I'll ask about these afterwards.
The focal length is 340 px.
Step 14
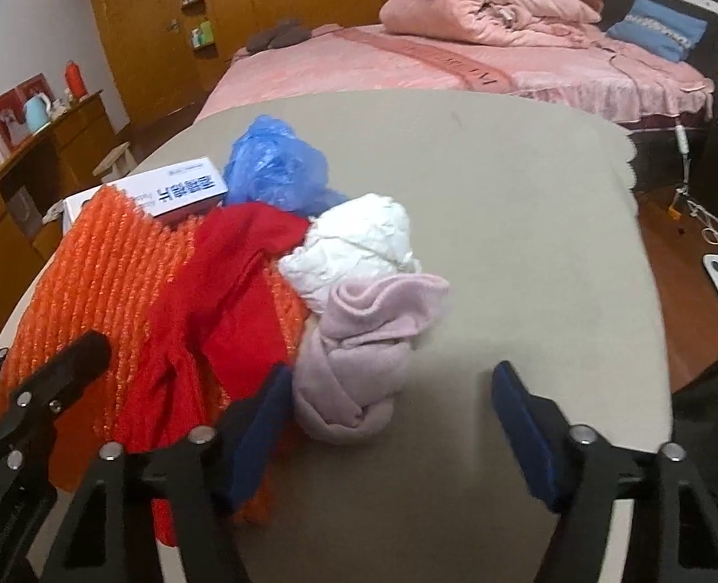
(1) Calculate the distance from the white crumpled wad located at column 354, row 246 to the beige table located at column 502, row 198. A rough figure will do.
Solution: 12 cm
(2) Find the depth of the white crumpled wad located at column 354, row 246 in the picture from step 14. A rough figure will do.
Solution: 13 cm
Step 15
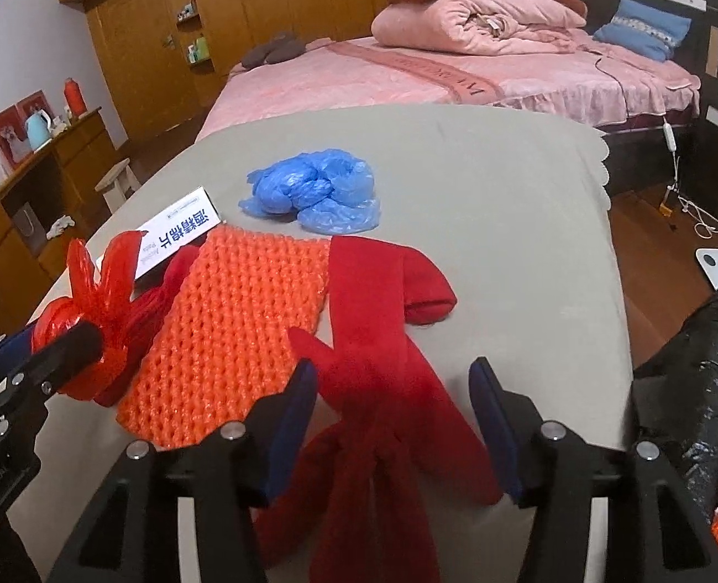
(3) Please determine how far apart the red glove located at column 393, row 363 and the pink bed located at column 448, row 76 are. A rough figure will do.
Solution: 81 cm
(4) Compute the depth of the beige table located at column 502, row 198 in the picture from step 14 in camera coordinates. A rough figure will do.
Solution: 20 cm
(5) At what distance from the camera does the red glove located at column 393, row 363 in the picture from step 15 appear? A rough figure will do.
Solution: 14 cm
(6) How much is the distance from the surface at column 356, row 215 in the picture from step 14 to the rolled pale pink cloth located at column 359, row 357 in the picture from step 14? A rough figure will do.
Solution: 5 cm
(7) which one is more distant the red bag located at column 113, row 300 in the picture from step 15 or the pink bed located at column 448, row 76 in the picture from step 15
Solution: the pink bed
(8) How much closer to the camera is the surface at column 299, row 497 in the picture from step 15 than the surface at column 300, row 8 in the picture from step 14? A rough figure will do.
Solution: 203 cm
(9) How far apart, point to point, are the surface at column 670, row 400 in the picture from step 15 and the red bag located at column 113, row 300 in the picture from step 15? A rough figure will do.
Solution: 24 cm
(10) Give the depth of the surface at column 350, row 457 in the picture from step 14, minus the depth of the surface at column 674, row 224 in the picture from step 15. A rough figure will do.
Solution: -67 cm
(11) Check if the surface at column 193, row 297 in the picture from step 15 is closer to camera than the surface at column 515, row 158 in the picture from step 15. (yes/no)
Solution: yes
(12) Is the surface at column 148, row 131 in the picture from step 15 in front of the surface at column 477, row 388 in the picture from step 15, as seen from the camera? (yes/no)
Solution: no
